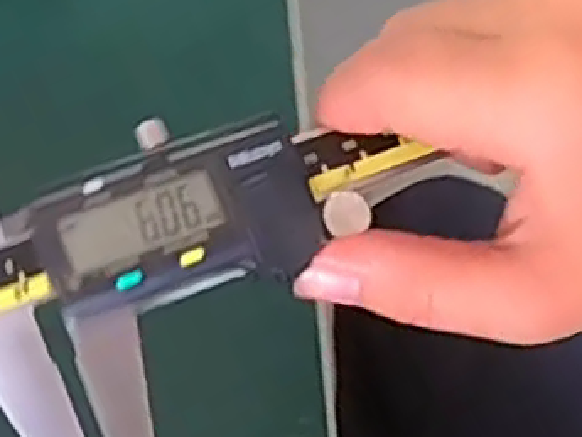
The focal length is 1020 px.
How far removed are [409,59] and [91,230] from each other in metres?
0.076

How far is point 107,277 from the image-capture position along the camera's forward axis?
0.690ft

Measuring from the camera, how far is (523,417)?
52.8 cm

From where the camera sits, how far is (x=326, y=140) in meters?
0.233

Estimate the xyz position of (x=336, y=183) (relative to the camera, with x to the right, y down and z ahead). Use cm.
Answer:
(1.0, -0.8, 23.3)

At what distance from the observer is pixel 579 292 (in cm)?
22.2

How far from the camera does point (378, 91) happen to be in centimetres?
22.0

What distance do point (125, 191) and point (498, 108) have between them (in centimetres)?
8.0

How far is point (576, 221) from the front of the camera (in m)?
0.217

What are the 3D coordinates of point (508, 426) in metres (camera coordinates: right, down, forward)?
(0.113, 0.107, 0.526)

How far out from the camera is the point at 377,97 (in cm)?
22.1

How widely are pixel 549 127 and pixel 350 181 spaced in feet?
0.157

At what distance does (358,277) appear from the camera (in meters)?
0.223

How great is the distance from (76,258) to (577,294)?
10.8cm

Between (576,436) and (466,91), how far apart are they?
0.367 metres

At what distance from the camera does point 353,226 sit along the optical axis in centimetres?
23.0

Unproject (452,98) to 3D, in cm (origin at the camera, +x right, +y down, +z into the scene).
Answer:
(3.4, -2.5, 21.2)
